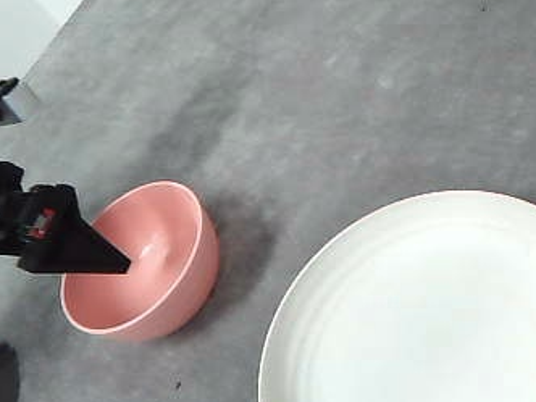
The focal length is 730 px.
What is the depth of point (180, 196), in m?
0.533
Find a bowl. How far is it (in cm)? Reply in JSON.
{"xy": [159, 223], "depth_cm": 55.9}
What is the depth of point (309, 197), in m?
0.529
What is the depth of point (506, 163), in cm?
45.8
